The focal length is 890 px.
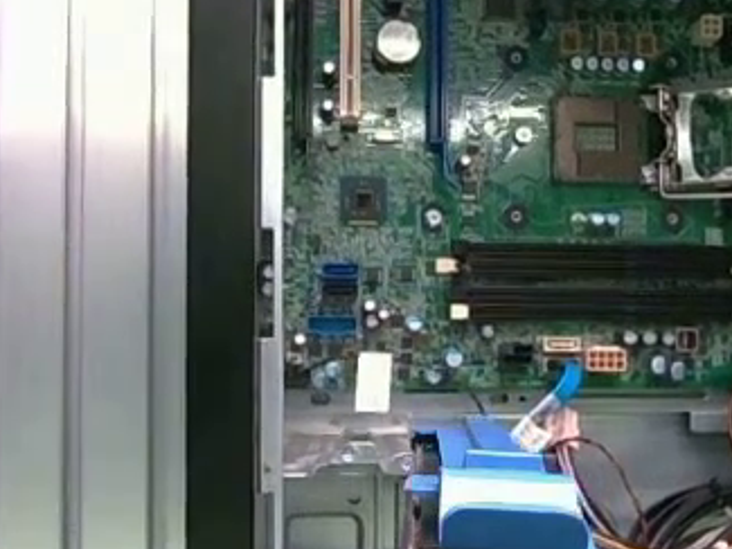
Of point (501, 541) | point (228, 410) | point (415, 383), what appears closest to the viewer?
point (501, 541)

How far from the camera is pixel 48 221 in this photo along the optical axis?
0.43 m

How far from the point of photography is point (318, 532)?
41.7 cm

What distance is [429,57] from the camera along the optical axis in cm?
41.9

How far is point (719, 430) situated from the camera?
41.6cm

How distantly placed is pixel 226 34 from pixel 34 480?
10.10 inches

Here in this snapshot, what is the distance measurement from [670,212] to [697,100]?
0.182 feet

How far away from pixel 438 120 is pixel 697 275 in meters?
0.14

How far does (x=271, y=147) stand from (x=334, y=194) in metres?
0.15

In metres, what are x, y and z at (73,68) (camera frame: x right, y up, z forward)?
(-0.140, 0.098, 0.440)

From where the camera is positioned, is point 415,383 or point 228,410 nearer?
point 228,410

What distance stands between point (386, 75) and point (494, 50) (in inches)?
2.09

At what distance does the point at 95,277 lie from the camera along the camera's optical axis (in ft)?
1.41

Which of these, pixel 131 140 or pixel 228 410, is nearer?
pixel 228 410

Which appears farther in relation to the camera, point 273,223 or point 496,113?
point 496,113

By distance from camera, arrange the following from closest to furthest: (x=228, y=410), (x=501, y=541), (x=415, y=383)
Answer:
1. (x=501, y=541)
2. (x=228, y=410)
3. (x=415, y=383)

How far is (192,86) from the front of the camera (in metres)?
0.26

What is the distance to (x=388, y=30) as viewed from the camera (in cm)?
41.9

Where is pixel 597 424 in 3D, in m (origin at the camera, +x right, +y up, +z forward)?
(0.112, -0.072, 0.420)

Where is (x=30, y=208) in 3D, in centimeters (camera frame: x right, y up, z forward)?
(-15.9, 3.1, 43.2)

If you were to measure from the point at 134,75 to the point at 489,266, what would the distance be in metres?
0.19

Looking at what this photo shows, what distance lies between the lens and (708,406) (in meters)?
0.42

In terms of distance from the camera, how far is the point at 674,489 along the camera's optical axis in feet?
1.38
